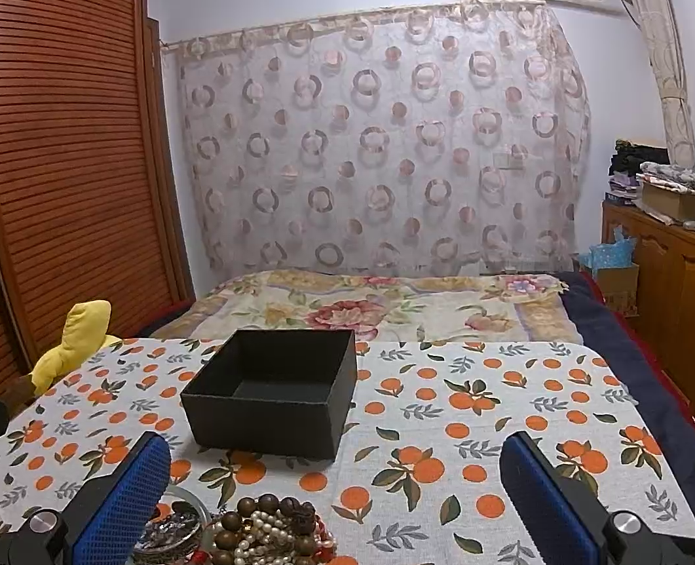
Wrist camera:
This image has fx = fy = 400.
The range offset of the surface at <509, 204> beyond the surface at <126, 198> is 88.4 cm.
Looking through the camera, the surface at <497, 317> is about 118.9 cm away.
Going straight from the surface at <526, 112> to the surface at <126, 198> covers 194.4 cm.
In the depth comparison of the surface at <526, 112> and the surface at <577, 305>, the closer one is the surface at <577, 305>.
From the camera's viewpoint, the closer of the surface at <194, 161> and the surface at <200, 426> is the surface at <200, 426>.
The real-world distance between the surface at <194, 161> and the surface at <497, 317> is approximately 197.3 cm.
